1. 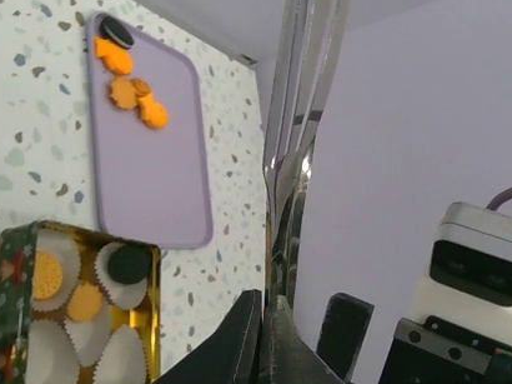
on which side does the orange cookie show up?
left

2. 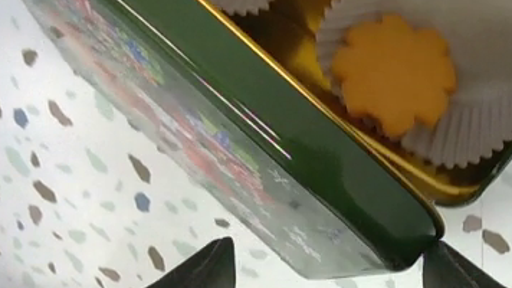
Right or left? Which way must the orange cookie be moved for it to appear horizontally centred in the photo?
left

